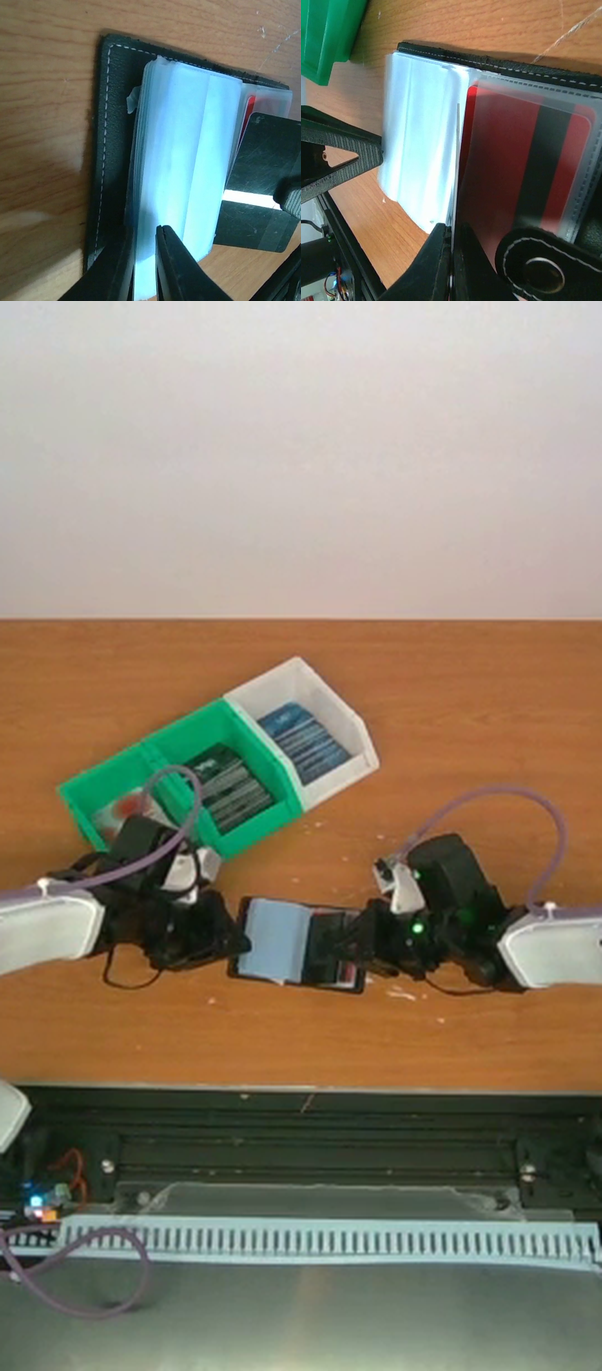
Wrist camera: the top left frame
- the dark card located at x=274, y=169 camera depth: 0.141 metres
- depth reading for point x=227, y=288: 0.205 metres
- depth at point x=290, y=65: 0.182 metres
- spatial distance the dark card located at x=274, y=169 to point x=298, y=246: 0.288 metres
